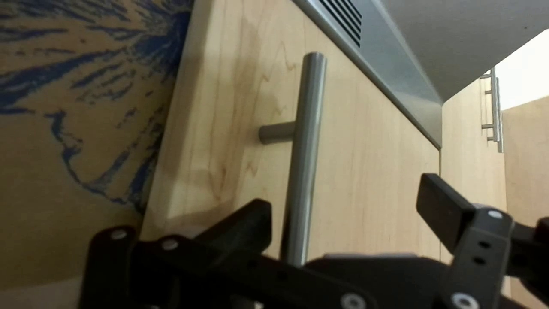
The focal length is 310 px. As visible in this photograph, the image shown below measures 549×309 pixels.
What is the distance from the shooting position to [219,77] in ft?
0.469

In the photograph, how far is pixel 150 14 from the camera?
14.1 centimetres

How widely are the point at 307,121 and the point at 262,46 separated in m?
0.054

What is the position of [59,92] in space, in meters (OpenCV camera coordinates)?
(-0.078, -0.022, 0.113)

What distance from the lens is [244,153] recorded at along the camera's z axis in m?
0.152

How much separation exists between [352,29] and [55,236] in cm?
21.9

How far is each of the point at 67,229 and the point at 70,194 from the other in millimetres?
12

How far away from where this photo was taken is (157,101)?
0.141 meters

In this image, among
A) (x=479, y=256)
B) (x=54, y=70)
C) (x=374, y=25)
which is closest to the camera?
(x=479, y=256)

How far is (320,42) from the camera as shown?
8.29 inches

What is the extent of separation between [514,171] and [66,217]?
1.177m

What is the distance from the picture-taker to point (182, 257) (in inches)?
3.81

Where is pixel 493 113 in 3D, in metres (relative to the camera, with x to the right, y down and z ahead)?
(0.485, -0.094, 0.703)

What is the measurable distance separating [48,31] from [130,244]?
0.082 m

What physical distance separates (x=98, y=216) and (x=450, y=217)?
14.0 cm

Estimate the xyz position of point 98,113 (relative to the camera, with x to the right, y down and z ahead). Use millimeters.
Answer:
(-69, -16, 122)

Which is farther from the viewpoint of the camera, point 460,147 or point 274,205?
point 460,147

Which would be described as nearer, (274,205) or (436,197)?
(436,197)

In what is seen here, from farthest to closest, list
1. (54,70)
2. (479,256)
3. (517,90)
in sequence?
(517,90) → (54,70) → (479,256)

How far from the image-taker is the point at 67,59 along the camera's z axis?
0.116m

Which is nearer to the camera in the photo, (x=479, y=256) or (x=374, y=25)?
(x=479, y=256)

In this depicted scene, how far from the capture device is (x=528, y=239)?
11.1cm

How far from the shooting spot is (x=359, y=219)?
235mm
